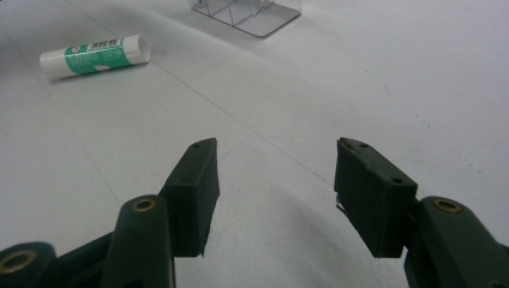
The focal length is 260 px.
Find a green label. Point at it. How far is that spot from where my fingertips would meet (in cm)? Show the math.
Where the fingertips would meet: pixel (274, 158), depth: about 11.2 cm
Green label: pixel (100, 57), depth: about 23.8 cm
Ahead = object depth - fingertip depth = 23.8 - 11.2 = 12.6 cm
Right of the fingertips: about -15.0 cm
Down from the fingertips: about -8.6 cm
Straight-line distance = sqrt(ahead^2 + right^2 + down^2) = sqrt(12.6^2 + (-15.0)^2 + (-8.6)^2) = 21.4 cm
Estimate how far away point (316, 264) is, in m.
0.122
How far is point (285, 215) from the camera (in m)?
0.139
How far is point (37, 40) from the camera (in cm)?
32.4
